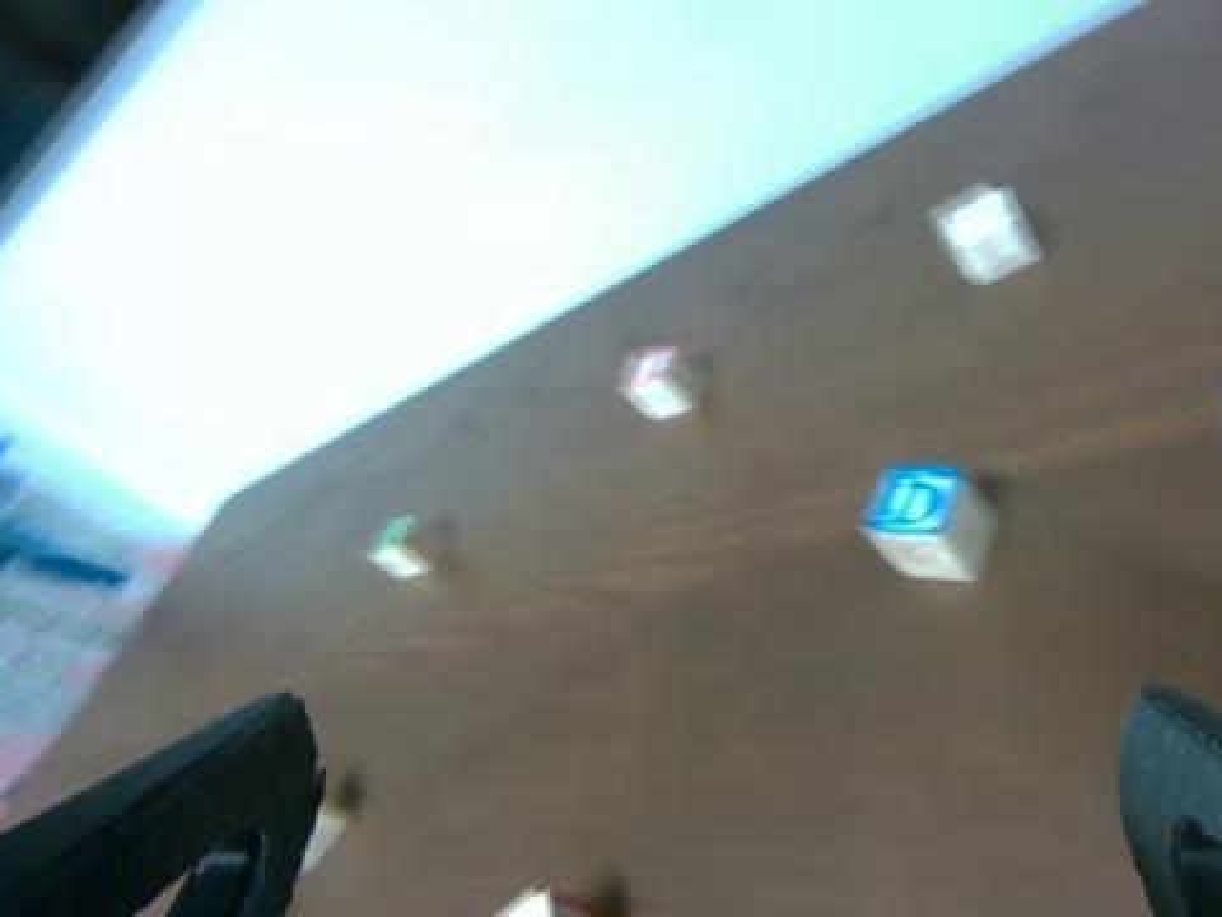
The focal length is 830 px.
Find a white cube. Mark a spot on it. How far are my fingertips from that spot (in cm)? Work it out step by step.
Where the fingertips would meet: at (703, 758), depth ≈ 9.5 cm
White cube: at (981, 225), depth ≈ 39.3 cm
Ahead = object depth - fingertip depth = 39.3 - 9.5 = 29.8 cm
Right of the fingertips ≈ 13.2 cm
Down from the fingertips ≈ -14.4 cm
Straight-line distance = sqrt(ahead^2 + right^2 + down^2) = sqrt(29.8^2 + 13.2^2 + (-14.4)^2) = 35.6 cm
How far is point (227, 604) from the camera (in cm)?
77.9
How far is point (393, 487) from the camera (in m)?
0.716
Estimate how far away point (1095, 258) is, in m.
0.373
